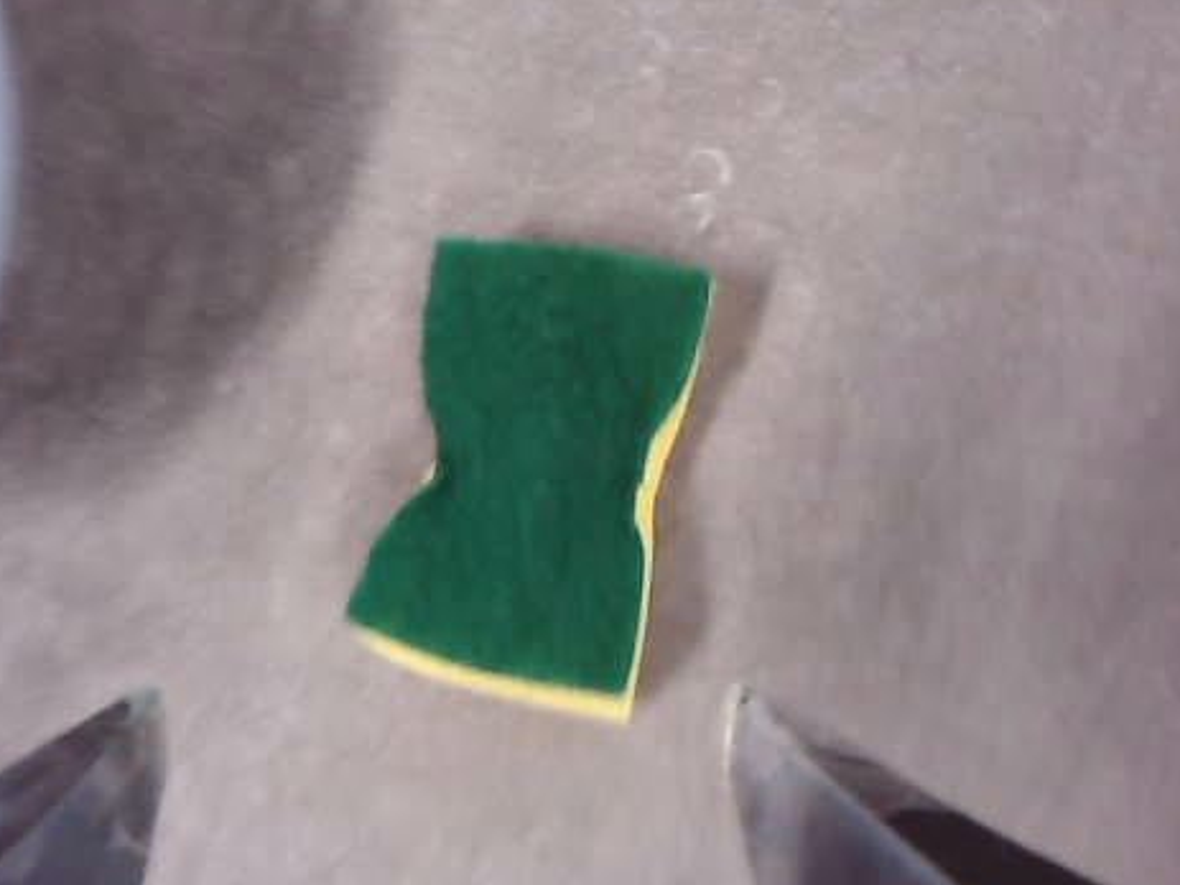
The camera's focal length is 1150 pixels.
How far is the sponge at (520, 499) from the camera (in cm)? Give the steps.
True span ≈ 10.1 cm
Edge pixels: (483, 688), (572, 246)
Span in the image = √((572 - 483)² + (688 - 246)²) = 451 px
Distance from the camera = focal length · true span / span in the image = 1150 · 10.1 / 451 = 25.8 cm
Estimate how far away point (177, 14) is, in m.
0.348
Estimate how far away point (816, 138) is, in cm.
28.6
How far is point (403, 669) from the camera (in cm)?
28.9
